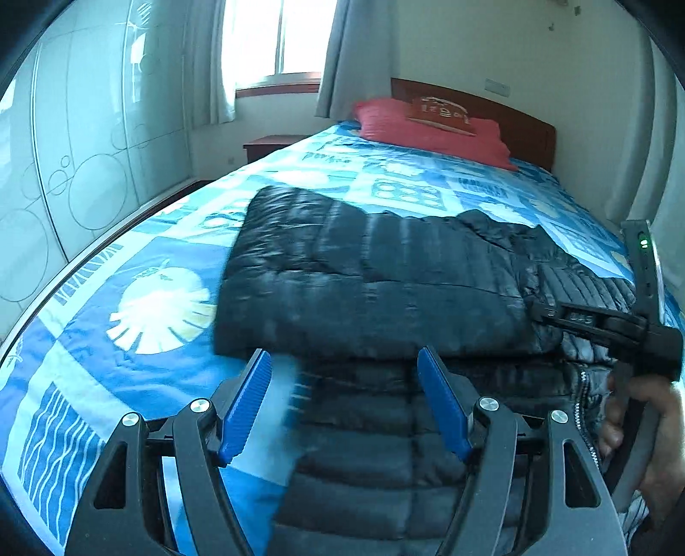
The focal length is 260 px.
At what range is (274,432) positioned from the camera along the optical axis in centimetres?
15.1

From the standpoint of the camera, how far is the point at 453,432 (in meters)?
0.071

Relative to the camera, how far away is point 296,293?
0.191m

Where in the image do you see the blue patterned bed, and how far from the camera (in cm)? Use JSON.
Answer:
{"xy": [150, 300], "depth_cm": 22.8}

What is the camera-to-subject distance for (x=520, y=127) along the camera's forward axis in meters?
1.167

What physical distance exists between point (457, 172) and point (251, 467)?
935 millimetres

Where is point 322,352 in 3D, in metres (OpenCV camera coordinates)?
(-0.017, 0.046, 0.182)

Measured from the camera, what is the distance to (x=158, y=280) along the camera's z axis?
25.4cm

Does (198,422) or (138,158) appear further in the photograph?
(138,158)

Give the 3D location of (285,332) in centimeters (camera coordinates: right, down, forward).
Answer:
(-4.3, 3.2, 18.0)

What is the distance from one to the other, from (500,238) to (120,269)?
57.4 centimetres

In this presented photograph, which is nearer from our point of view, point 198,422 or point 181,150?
point 198,422

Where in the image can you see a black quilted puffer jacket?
(492, 274)

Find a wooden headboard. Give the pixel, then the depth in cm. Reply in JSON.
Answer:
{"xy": [527, 128], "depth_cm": 115.5}

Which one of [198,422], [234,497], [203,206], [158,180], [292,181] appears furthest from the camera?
[158,180]

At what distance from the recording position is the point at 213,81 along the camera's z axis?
1310 mm

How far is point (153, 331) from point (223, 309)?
0.091 meters

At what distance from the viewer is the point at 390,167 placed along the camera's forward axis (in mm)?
716

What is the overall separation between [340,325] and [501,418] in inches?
5.20

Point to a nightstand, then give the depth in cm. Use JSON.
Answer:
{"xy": [270, 146], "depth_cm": 141.7}

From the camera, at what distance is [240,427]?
0.074m

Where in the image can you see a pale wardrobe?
(86, 171)
